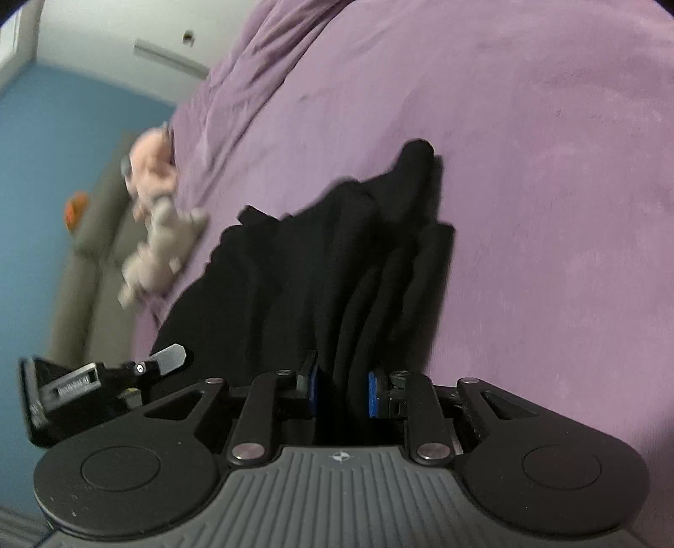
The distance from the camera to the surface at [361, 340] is 13.0 cm.
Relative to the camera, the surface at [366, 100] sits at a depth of 26.9 cm.
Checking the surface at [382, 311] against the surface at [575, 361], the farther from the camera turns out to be the surface at [382, 311].
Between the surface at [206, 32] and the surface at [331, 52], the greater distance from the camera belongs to the surface at [206, 32].
